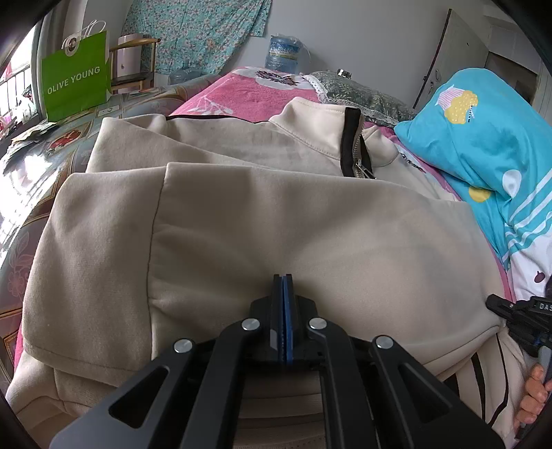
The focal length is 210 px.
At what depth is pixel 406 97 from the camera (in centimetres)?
126.8

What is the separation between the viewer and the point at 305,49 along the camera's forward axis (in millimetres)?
1097

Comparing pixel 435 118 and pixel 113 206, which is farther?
pixel 435 118

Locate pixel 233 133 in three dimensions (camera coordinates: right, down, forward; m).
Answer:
(-0.037, -0.081, 0.163)

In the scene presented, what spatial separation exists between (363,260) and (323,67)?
5.412 ft

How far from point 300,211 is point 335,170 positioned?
0.266ft

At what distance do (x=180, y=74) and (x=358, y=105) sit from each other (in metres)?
1.478

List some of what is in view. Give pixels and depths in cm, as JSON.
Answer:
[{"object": "cream zip-up jacket", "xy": [269, 214], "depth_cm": 10.4}, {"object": "pink blanket", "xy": [255, 91], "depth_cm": 30.5}]

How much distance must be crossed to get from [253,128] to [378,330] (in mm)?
178

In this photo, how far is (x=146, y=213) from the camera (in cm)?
7.7

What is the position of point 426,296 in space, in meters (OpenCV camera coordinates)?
(0.093, 0.042, 0.103)

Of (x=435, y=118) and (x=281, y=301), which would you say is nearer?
(x=281, y=301)

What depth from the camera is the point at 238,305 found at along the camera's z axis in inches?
3.28

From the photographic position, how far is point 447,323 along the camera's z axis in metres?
0.095

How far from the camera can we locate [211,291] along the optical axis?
0.080 meters

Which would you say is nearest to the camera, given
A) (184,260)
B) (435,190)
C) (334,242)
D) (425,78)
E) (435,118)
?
(184,260)

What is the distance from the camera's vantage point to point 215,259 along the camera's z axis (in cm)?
8.7

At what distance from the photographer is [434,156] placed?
31.8 centimetres
